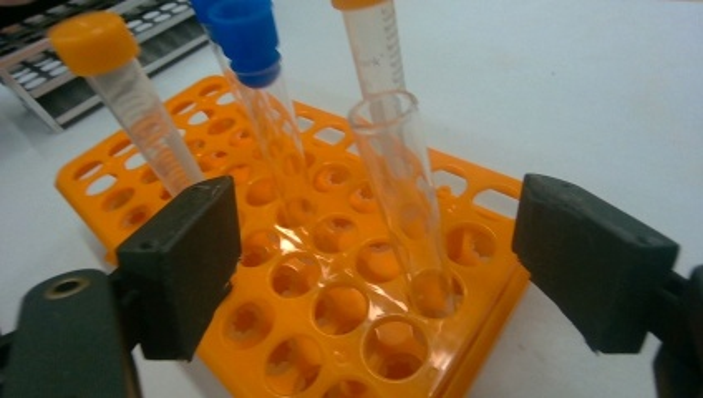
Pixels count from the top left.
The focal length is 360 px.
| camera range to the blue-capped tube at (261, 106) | 10.8 centimetres. |
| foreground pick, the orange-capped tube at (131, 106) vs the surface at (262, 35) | The surface at (262, 35). |
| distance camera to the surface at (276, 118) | 11.2 centimetres. |
